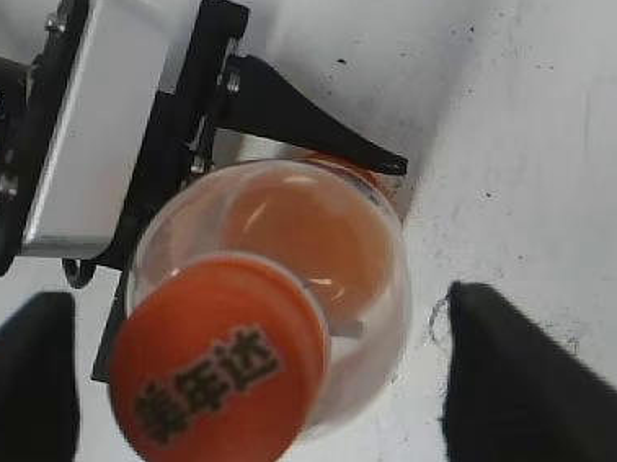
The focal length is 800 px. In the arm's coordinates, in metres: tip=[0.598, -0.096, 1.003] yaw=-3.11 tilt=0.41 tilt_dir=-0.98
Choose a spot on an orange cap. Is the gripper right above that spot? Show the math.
Orange cap: at (221, 355)
Spot straight below the gripper: (261, 354)
Error right in the picture ~ -0.004 m
Error up in the picture ~ 0.002 m
Picture right, in the arm's axes = (cos(yaw), sin(yaw)) = (cos(-3.11), sin(-3.11)) = (-1.000, -0.032)
Picture up, in the arm's axes = (-sin(yaw), cos(yaw)) = (0.032, -1.000)
Move = error right * picture right + error up * picture up = -0.004 * (-1.000, -0.032) + 0.002 * (0.032, -1.000) = (0.004, -0.002) m
New position = tip + move = (0.598, -0.096) + (0.004, -0.002) = (0.602, -0.098) m
Distance to move = sqrt(0.004**2 + (-0.002)**2) = 0.004 m
Lined up (within 0.02 m)? 0.004 < 0.02, so yes
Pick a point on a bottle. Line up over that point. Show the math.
Bottle: at (263, 330)
Spot straight below the gripper: (261, 354)
Error right in the picture ~ 0.002 m
Error up in the picture ~ 0.006 m
Picture right, in the arm's axes = (cos(yaw), sin(yaw)) = (cos(-3.11), sin(-3.11)) = (-1.000, -0.032)
Picture up, in the arm's axes = (-sin(yaw), cos(yaw)) = (0.032, -1.000)
Move = error right * picture right + error up * picture up = 0.002 * (-1.000, -0.032) + 0.006 * (0.032, -1.000) = (-0.002, -0.006) m
New position = tip + move = (0.598, -0.096) + (-0.002, -0.006) = (0.596, -0.102) m
Distance to move = sqrt((-0.002)**2 + (-0.006)**2) = 0.006 m
Already lined up (within 0.02 m)? 0.006 < 0.02, so yes
